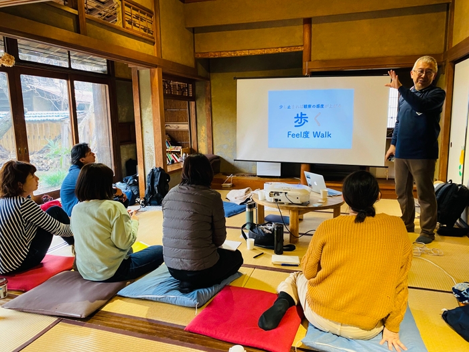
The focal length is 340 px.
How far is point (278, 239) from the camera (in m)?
2.834
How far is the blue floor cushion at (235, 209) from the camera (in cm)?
424.6
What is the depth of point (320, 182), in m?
3.410
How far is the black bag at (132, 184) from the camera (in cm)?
498.8
